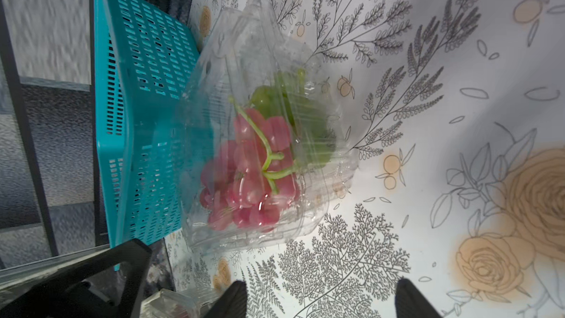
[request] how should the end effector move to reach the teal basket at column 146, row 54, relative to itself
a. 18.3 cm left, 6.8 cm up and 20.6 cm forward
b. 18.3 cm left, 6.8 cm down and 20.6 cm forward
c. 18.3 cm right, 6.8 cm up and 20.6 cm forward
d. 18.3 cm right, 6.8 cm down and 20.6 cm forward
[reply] a. 18.3 cm left, 6.8 cm up and 20.6 cm forward
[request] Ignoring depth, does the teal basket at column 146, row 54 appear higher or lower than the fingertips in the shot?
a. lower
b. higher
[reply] b. higher
